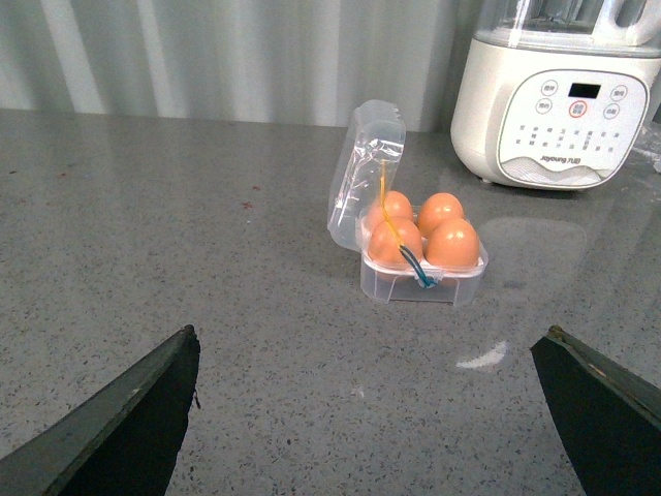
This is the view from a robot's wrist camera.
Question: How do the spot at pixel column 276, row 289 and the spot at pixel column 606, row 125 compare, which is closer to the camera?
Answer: I'd say the spot at pixel column 276, row 289.

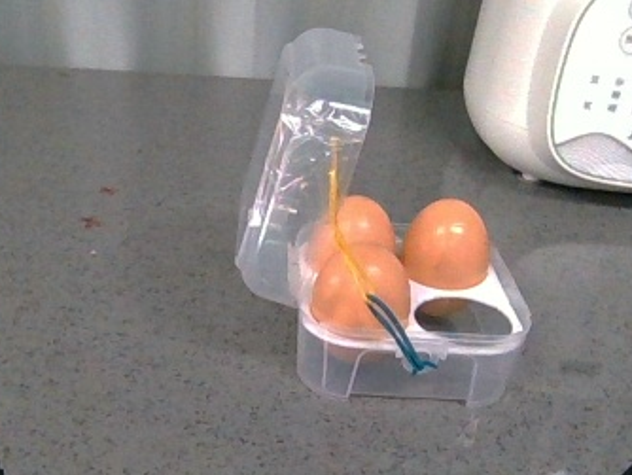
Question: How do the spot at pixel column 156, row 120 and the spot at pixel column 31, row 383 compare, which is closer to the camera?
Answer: I'd say the spot at pixel column 31, row 383.

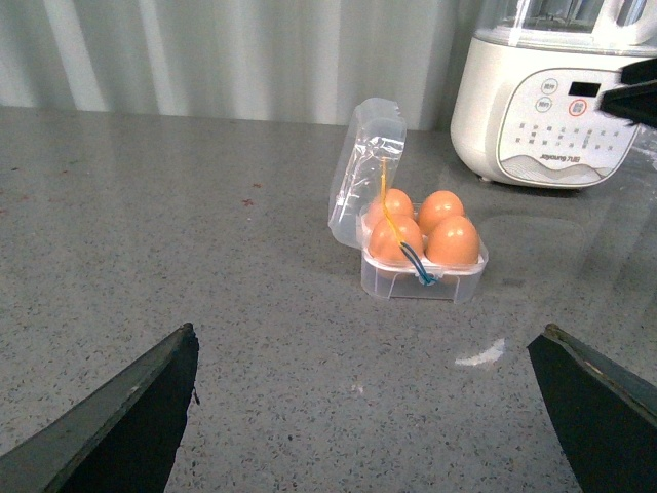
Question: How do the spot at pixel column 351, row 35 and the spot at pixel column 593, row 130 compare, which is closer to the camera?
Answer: I'd say the spot at pixel column 593, row 130.

